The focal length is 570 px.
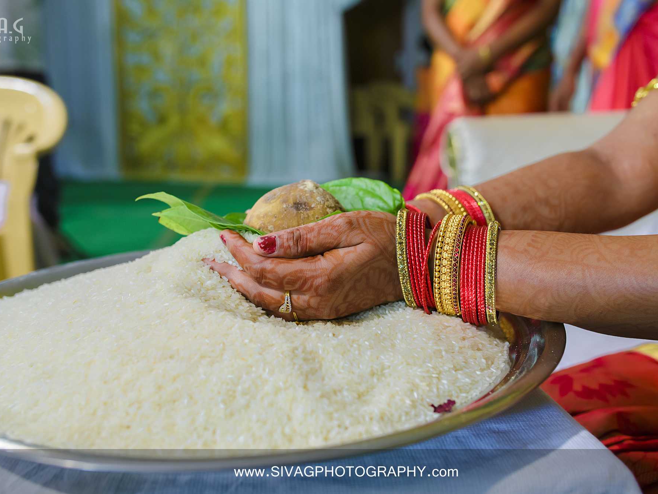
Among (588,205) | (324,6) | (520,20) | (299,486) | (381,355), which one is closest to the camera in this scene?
(299,486)

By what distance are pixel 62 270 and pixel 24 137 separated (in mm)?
1147

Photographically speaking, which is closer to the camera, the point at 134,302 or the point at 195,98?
the point at 134,302

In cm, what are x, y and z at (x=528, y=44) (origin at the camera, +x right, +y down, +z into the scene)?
(70, -71, 198)

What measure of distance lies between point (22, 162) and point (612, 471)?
4.76 feet

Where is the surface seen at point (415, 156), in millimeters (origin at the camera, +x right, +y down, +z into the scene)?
(584, -612, 3839)

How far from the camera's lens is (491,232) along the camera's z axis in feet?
1.63

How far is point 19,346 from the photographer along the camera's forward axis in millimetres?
423

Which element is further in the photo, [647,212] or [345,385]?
[647,212]

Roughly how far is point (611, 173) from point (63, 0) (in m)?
4.33

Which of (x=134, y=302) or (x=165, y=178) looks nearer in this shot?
(x=134, y=302)

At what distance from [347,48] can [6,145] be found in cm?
318

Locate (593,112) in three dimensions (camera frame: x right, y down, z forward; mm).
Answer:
(764, -390, 1644)

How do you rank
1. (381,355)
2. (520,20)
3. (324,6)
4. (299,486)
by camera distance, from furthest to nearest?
(324,6)
(520,20)
(381,355)
(299,486)

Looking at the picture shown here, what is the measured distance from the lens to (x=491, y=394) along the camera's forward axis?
367 millimetres

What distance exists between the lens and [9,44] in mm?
2286

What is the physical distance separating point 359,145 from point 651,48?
120 inches

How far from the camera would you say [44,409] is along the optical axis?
0.35 metres

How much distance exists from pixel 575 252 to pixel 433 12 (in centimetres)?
197

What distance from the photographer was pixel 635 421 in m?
0.54

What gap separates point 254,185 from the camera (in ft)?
13.4

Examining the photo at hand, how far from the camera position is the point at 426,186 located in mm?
1803

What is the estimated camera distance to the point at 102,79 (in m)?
4.11
